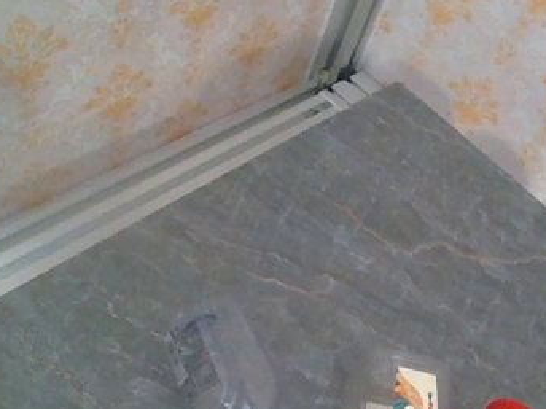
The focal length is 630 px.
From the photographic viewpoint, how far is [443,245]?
512 millimetres

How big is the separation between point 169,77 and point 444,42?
0.256 meters

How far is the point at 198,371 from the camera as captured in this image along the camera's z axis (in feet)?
1.130

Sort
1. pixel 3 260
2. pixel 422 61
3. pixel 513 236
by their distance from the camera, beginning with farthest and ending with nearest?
pixel 422 61 > pixel 513 236 > pixel 3 260

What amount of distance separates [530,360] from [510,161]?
0.209 m

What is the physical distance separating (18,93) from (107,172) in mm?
120

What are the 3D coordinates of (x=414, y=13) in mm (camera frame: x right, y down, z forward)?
(134, -179, 598)

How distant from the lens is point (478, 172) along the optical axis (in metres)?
0.582

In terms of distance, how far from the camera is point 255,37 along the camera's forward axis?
0.564m

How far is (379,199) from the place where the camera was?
52.9 centimetres

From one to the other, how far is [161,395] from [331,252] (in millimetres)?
172

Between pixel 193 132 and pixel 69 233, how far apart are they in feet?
0.561

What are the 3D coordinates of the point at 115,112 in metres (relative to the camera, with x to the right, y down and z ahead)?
(-0.119, -0.069, 0.500)

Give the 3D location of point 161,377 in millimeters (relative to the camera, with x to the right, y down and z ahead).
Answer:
(-69, 108, 387)

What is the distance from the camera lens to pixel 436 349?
44.5 cm

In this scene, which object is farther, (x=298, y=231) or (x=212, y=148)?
(x=212, y=148)

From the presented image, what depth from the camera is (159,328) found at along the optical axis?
40.8 cm

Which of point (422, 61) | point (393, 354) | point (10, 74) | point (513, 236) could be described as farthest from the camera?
point (422, 61)

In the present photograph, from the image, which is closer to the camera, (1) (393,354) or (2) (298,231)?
(1) (393,354)

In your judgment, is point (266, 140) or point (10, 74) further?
point (266, 140)

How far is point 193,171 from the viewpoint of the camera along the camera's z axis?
1.701ft

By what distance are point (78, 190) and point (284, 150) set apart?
168 millimetres

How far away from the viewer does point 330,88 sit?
25.24 inches
